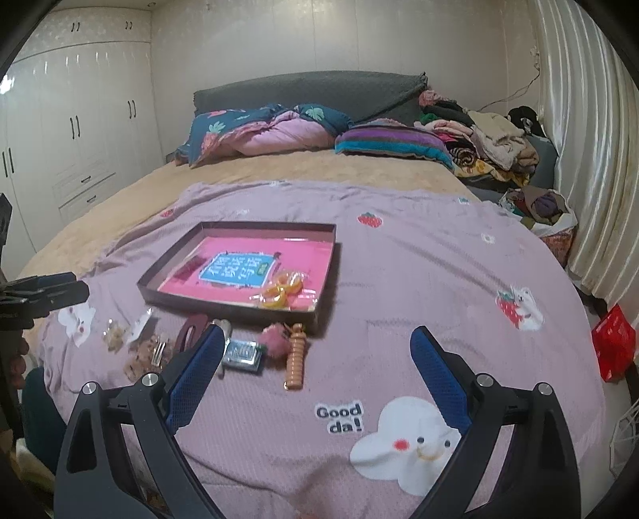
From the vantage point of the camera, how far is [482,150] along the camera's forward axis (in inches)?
50.04

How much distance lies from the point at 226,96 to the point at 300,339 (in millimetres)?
2423

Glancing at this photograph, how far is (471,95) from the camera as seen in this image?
148.2 cm

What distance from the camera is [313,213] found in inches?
22.70

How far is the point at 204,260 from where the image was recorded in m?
0.44

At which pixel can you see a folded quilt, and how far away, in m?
(272, 132), 1.264 m

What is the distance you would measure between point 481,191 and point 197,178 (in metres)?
1.73

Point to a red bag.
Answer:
(613, 343)

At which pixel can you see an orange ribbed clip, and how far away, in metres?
[296, 359], 0.254 metres

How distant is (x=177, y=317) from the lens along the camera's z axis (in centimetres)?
31.6

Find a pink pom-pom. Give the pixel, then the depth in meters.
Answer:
[274,339], 0.254 meters

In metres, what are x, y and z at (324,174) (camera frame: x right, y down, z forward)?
(0.027, -0.328, 0.878)

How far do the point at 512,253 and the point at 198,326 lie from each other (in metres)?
0.56

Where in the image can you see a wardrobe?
(72, 120)

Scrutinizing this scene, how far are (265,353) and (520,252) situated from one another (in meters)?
0.52

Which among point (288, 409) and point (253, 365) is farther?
point (253, 365)

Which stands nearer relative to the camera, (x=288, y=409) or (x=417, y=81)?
(x=288, y=409)

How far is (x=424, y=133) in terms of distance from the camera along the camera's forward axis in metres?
1.11

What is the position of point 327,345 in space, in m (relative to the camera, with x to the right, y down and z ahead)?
(0.012, 0.099, 0.280)

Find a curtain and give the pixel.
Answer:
(591,140)

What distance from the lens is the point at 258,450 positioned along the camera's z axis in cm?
17.7

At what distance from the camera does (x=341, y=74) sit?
168.4 cm

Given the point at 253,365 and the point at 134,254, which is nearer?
the point at 253,365
